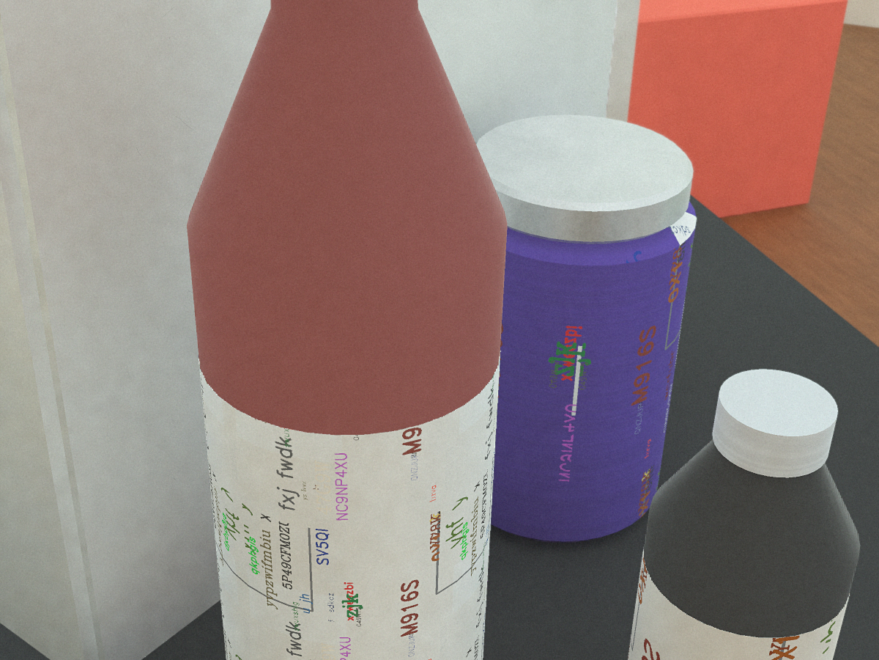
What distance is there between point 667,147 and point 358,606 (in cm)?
21.2

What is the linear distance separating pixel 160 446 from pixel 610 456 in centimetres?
16.1

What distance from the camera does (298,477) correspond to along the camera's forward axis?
0.299 meters

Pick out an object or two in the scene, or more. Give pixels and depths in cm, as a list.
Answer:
- bottle (750, 534): 32.6 cm

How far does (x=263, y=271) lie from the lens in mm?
274

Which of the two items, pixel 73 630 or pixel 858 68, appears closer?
pixel 73 630

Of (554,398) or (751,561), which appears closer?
(751,561)

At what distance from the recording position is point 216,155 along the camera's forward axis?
28.8cm

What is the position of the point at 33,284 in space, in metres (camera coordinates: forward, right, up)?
(0.342, -0.109, 0.012)

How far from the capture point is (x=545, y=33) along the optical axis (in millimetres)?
501

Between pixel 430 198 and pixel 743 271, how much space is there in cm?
42.8

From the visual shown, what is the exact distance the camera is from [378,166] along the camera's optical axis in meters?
0.268

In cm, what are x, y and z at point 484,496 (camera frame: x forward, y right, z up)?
(33.0, 1.2, -4.3)

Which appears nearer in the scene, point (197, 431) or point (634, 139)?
point (197, 431)

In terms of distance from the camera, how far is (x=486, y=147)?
444 mm

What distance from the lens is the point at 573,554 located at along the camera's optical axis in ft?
1.575

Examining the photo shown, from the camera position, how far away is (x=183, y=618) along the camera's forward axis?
44.1 centimetres

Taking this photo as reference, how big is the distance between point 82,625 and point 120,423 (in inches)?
2.85
